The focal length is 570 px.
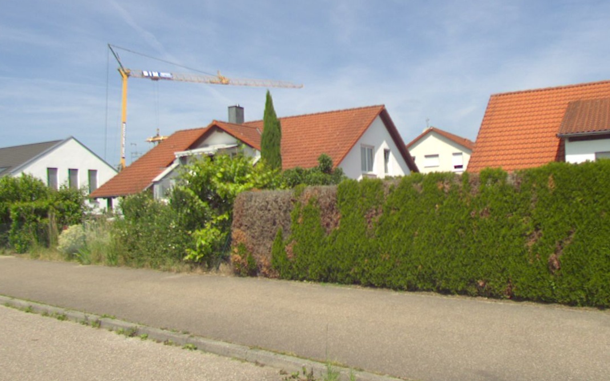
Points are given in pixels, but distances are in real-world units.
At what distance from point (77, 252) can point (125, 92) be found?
4495 cm

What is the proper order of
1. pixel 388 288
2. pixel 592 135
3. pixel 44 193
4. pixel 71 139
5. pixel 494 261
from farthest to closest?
pixel 71 139
pixel 44 193
pixel 592 135
pixel 388 288
pixel 494 261

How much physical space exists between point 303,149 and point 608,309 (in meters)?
19.4

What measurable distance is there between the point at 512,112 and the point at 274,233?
15273 millimetres

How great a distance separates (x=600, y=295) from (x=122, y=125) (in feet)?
179

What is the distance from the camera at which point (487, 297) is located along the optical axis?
7.76 meters

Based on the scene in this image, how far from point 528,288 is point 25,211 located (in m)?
16.4

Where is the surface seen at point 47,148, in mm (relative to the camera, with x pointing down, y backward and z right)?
(-2804, -39581, -17676)

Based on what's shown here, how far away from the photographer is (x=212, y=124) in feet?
89.0

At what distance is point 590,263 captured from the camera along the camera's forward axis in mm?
6810

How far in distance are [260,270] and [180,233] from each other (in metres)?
2.41

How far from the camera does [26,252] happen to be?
18.9m

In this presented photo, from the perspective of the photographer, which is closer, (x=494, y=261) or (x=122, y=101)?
(x=494, y=261)

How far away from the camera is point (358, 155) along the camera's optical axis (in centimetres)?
2558

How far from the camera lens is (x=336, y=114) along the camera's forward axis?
1121 inches

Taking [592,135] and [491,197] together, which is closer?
[491,197]

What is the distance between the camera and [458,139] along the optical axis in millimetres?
48844

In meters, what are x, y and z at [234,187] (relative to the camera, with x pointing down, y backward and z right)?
(-0.06, -11.93, -1.46)

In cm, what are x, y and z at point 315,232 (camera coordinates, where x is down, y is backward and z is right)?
(71, -984, 19)

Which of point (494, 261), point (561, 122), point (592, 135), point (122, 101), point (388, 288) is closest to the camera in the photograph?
point (494, 261)

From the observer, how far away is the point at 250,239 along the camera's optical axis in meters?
11.0

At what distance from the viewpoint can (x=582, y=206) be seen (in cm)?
696

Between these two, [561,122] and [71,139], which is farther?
[71,139]
